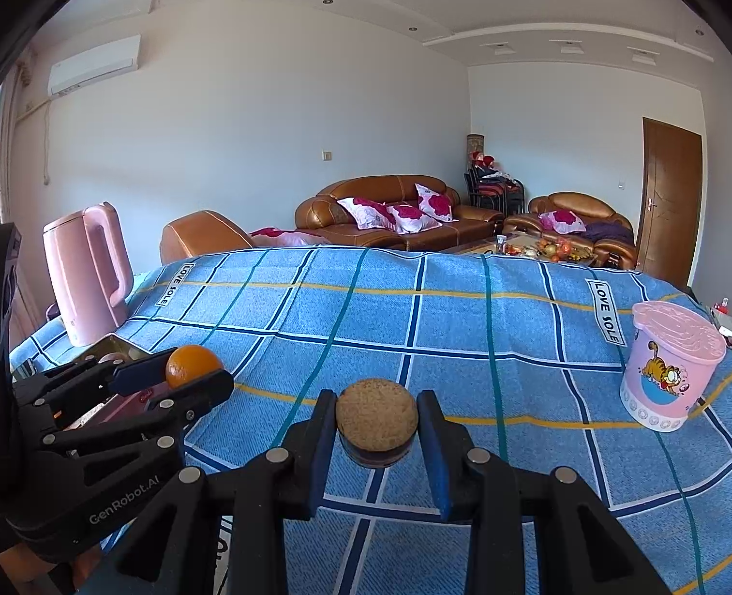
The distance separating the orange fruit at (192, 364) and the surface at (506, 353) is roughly 25.2 cm.
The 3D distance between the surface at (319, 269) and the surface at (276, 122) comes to 245.2 cm.
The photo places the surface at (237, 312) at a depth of 34.5 cm.
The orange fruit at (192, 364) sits 14.2 cm from the camera.
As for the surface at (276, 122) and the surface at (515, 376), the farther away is the surface at (276, 122).
